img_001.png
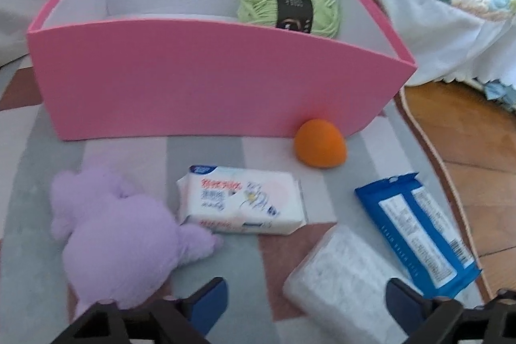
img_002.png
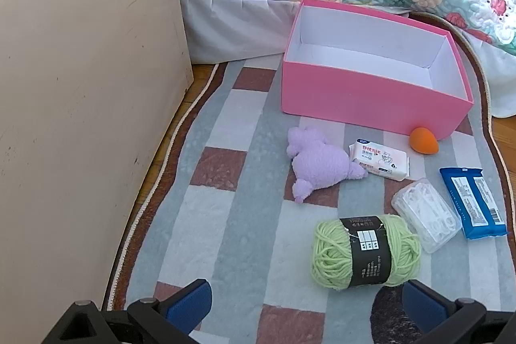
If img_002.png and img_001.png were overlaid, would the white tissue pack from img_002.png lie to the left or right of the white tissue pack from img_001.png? Right
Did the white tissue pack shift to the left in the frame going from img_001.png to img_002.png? No
